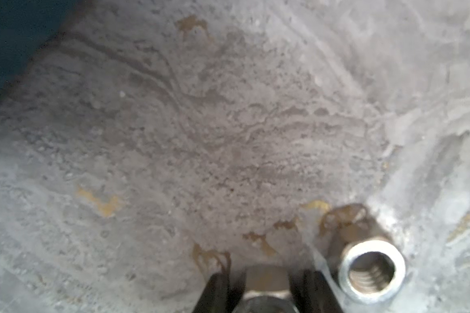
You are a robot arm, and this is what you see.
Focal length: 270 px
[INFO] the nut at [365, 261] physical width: 2.8 centimeters
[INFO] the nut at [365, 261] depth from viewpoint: 9.2 centimeters
